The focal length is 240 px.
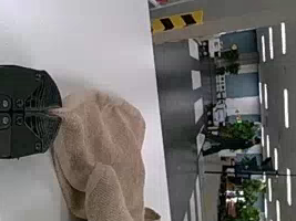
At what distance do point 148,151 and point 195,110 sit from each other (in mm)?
6518

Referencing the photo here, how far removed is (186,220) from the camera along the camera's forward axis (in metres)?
4.856

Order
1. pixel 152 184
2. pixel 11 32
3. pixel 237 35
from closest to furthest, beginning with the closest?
pixel 11 32 → pixel 152 184 → pixel 237 35

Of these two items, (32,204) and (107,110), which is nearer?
(32,204)

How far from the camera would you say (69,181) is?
270 millimetres

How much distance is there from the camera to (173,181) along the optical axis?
407.3cm

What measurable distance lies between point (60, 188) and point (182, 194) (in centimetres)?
464.4

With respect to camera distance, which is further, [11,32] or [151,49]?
[151,49]

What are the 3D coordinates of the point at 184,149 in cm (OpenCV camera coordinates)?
(77.1, 83.6, 511.2)

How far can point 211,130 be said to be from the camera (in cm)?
948.4

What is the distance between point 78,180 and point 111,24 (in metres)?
0.266

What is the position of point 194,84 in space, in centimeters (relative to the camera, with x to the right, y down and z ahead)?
(135.6, -76.0, 707.0)

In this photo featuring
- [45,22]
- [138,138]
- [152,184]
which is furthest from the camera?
[152,184]

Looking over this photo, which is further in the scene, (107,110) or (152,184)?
(152,184)

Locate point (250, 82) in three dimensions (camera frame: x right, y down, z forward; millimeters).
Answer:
(5036, -1395, 11978)

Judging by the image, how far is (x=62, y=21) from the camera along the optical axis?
29.2 cm

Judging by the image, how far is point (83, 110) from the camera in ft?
0.963

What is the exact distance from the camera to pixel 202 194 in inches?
272.11

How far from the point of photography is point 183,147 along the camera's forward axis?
5.048 meters

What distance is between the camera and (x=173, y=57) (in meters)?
4.684

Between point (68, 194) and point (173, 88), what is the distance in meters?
4.317

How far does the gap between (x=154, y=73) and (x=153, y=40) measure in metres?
2.137

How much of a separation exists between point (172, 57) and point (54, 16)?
14.464ft
